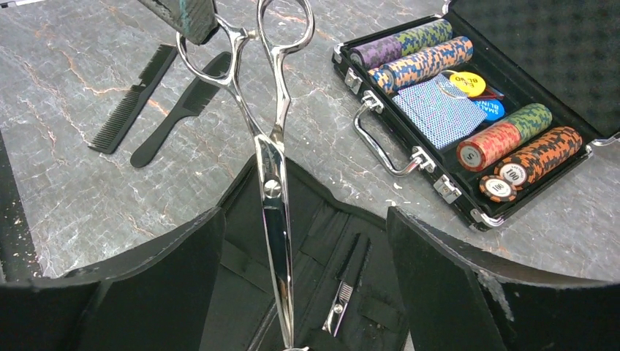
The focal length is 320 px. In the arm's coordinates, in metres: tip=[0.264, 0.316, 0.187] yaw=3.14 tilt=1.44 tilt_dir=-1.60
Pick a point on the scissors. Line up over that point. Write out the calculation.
Scissors: pixel (270, 178)
Spot straight below the gripper: (281, 291)
Offset right in the picture ≈ -0.018 m
Offset up in the picture ≈ 0.004 m
Picture right, in the arm's axes = (cos(yaw), sin(yaw)) = (cos(3.14), sin(3.14)) = (-1.000, 0.002)
Picture up, in the arm's axes = (-sin(yaw), cos(yaw)) = (-0.002, -1.000)
Move = offset right × picture right + offset up × picture up = -0.018 × (-1.000, 0.002) + 0.004 × (-0.002, -1.000) = (0.018, -0.004) m
Target = tip + move = (0.264, 0.316) + (0.018, -0.004) = (0.282, 0.312) m
Distance to move = √(0.018² + (-0.004)²) = 0.018 m
Lined up already (within 0.02 m)? 0.018 < 0.02, so yes
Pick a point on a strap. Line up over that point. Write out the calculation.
Strap: pixel (375, 310)
Spot straight below the gripper: (281, 291)
Offset right in the picture ≈ 0.084 m
Offset up in the picture ≈ -0.018 m
Picture right, in the arm's axes = (cos(yaw), sin(yaw)) = (cos(3.14), sin(3.14)) = (-1.000, 0.002)
Picture up, in the arm's axes = (-sin(yaw), cos(yaw)) = (-0.002, -1.000)
Move = offset right × picture right + offset up × picture up = 0.084 × (-1.000, 0.002) + (-0.018) × (-0.002, -1.000) = (-0.084, 0.018) m
Target = tip + move = (0.264, 0.316) + (-0.084, 0.018) = (0.180, 0.334) m
Distance to move = √((-0.084)² + 0.018²) = 0.086 m
Lined up already (within 0.02 m)? 0.086 ≥ 0.02, so no
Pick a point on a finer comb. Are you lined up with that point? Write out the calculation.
Finer comb: pixel (104, 144)
Spot straight below the gripper: (281, 291)
Offset right in the picture ≈ -0.204 m
Offset up in the picture ≈ 0.151 m
Picture right, in the arm's axes = (cos(yaw), sin(yaw)) = (cos(3.14), sin(3.14)) = (-1.000, 0.002)
Picture up, in the arm's axes = (-sin(yaw), cos(yaw)) = (-0.002, -1.000)
Move = offset right × picture right + offset up × picture up = -0.204 × (-1.000, 0.002) + 0.151 × (-0.002, -1.000) = (0.204, -0.151) m
Target = tip + move = (0.264, 0.316) + (0.204, -0.151) = (0.468, 0.165) m
Distance to move = √(0.204² + (-0.151)²) = 0.254 m
Lined up (within 0.02 m)? 0.254 ≥ 0.02, so no
